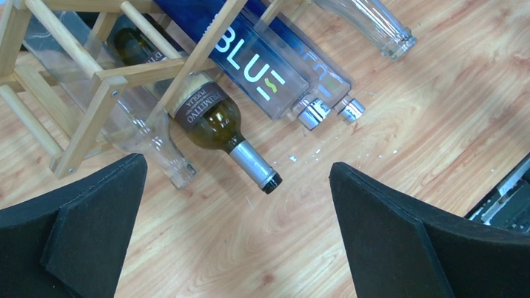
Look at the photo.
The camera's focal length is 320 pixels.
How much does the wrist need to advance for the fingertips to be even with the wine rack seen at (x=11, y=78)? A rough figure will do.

6 inches.

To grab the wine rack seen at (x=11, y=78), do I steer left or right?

Left.

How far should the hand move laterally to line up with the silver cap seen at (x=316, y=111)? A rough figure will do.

Right: 3 inches.

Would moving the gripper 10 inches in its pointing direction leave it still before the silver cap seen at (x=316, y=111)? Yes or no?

No.

